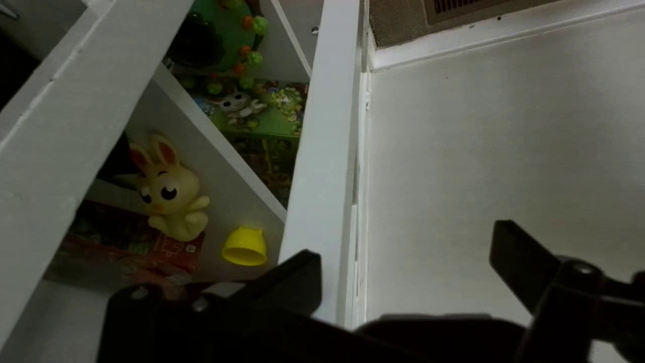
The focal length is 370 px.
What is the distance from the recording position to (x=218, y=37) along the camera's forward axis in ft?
1.63

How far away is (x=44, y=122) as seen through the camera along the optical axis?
177 mm

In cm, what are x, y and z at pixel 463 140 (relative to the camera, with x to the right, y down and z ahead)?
(28.5, -8.9, 76.2)

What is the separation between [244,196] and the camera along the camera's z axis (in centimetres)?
41.1

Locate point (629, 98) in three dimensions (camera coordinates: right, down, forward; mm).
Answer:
(569, -160, 694)

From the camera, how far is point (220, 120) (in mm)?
570

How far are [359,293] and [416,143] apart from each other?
348mm

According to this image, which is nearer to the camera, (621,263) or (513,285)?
(513,285)

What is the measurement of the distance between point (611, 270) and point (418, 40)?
649 millimetres

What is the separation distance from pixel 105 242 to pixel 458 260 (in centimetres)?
54.3

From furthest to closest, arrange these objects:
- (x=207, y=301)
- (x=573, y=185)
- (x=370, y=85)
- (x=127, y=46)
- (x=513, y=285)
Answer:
(x=370, y=85), (x=573, y=185), (x=127, y=46), (x=513, y=285), (x=207, y=301)

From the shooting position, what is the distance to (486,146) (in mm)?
738

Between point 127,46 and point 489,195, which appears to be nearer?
point 127,46

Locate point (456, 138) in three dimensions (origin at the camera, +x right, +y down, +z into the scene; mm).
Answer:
(272, -93, 769)

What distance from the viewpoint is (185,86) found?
1.933 feet

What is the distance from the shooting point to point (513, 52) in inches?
32.86

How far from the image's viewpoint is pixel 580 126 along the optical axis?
2.281ft

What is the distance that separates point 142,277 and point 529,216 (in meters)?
0.62

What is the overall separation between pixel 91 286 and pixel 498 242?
61.1cm

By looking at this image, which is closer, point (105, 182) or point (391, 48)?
point (105, 182)

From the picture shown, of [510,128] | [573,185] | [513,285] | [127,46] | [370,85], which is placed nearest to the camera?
[513,285]

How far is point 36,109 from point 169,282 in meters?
0.38

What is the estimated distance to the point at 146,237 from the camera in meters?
0.46
